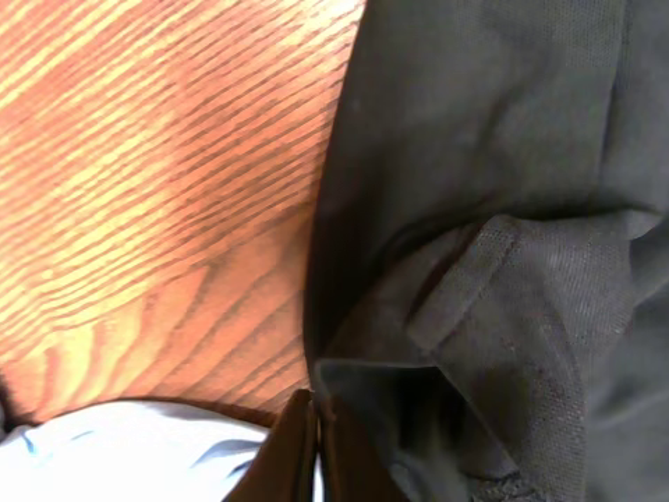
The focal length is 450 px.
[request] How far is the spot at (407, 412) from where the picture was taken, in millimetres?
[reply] roughly 174 millimetres
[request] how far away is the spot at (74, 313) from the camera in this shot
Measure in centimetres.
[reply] roughly 19.6 centimetres
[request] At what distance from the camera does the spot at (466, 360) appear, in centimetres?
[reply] roughly 11.9 centimetres
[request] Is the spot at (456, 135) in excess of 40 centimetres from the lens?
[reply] no
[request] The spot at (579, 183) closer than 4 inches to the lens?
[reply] no
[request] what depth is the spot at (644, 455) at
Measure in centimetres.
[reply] roughly 19.4 centimetres
